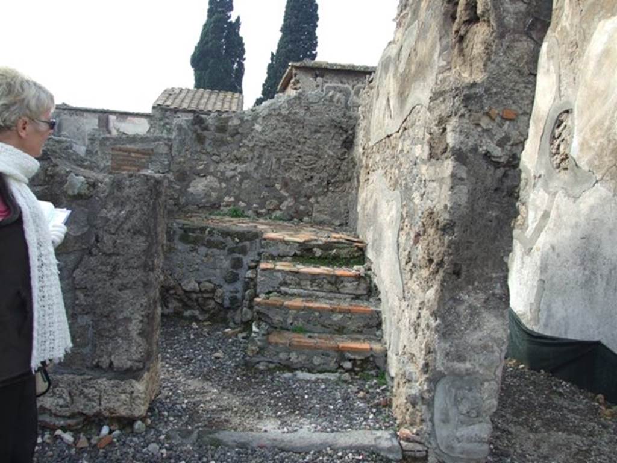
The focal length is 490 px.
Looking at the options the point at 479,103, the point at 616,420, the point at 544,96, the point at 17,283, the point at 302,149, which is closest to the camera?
the point at 17,283

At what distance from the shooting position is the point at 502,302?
249cm

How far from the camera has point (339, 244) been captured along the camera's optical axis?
179 inches

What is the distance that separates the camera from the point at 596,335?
13.3 ft

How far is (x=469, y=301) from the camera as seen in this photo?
249 cm

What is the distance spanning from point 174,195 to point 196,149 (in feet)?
2.03

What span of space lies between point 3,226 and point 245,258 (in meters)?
3.18

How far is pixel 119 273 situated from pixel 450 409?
1846mm

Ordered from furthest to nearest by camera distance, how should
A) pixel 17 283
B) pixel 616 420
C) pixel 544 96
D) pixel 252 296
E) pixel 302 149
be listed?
pixel 302 149
pixel 544 96
pixel 252 296
pixel 616 420
pixel 17 283

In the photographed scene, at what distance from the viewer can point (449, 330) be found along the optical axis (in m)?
2.48

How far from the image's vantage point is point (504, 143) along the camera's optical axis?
2477mm

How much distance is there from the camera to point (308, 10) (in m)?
20.4

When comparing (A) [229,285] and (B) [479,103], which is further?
(A) [229,285]

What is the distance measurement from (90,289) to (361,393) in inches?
70.3

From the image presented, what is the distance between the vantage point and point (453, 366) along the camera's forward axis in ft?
8.21

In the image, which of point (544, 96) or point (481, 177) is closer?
point (481, 177)

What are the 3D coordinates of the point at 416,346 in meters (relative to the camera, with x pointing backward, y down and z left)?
(-2.75, 0.65, -0.60)

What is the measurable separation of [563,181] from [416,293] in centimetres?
269

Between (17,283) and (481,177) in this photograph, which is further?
(481,177)

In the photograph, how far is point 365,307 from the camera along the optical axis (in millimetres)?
3816

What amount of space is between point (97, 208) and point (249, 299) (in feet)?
6.45

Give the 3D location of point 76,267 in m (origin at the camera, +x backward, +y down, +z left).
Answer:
(-2.54, 0.19, 1.20)

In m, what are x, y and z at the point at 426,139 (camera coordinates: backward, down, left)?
(-2.81, -0.52, -0.68)
